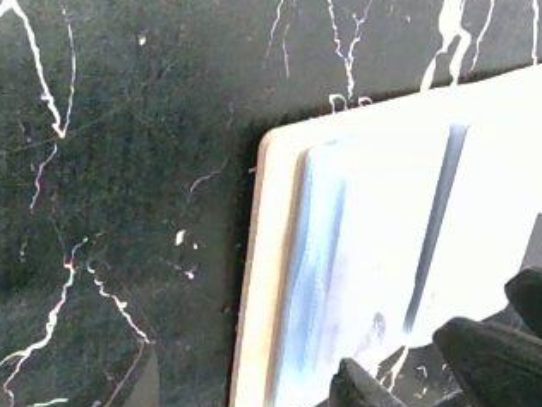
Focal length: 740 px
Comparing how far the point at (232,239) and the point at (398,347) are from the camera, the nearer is the point at (232,239).
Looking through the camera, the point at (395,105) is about 0.23 m away.
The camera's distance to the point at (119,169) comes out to 0.17 m.
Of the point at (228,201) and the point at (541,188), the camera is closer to the point at (228,201).
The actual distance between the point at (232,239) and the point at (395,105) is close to 0.07 m.
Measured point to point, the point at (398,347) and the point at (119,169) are 0.16 m apart.
